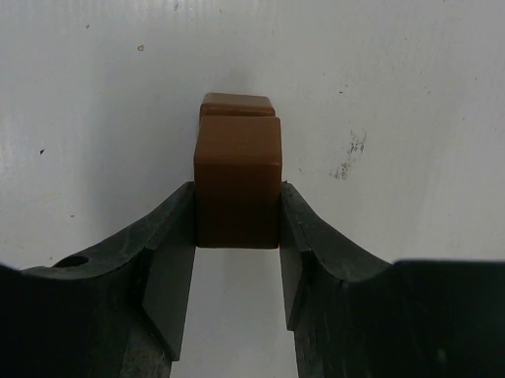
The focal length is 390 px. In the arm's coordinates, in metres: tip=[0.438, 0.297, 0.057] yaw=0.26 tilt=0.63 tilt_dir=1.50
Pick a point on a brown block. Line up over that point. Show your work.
Brown block: pixel (238, 149)
Spot straight below the gripper: (237, 191)
Gap right in the image ~ -0.002 m
Gap up in the image ~ 0.022 m
Image right, in the arm's axes = (cos(yaw), sin(yaw)) = (cos(0.26), sin(0.26)) = (0.966, 0.257)
Image up, in the arm's axes = (-sin(yaw), cos(yaw)) = (-0.257, 0.966)
Move = gap right * image right + gap up * image up = -0.002 * (0.966, 0.257) + 0.022 * (-0.257, 0.966) = (-0.008, 0.021) m
Goal = tip + move = (0.438, 0.297) + (-0.008, 0.021) = (0.430, 0.318) m
Length of the move = sqrt((-0.008)**2 + 0.021**2) = 0.022 m
Lined up before the move (within 0.02 m)? 0.022 >= 0.02, so no
